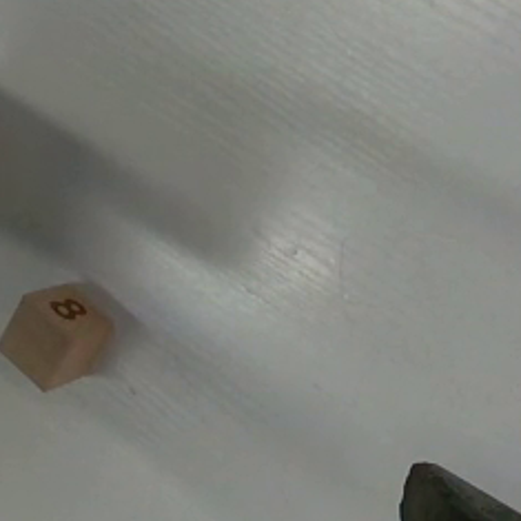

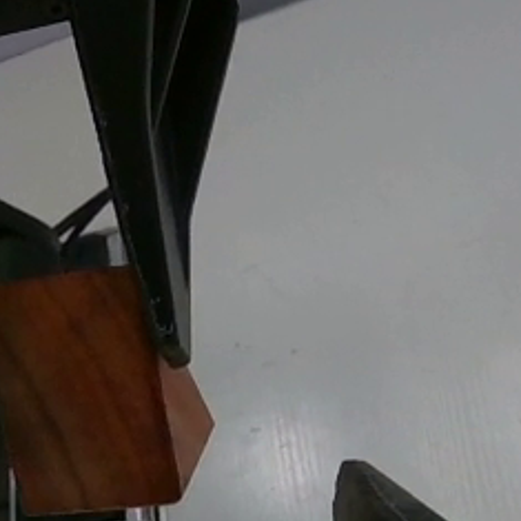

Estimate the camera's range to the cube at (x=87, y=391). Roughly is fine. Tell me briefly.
About 15 centimetres.
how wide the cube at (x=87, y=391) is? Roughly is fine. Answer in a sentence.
It measures about 3 centimetres.
